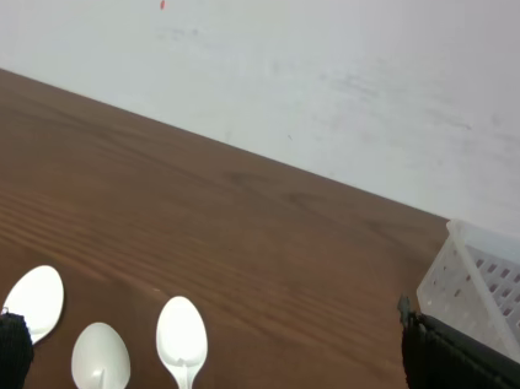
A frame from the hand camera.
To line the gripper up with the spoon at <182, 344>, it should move 0.8 inches to the left and 5.7 inches down.
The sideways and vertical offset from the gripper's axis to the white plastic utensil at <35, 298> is 4.9 inches to the left and 4.5 inches down.
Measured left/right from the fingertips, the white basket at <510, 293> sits 11.5 inches to the right.
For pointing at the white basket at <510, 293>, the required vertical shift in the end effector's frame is down.
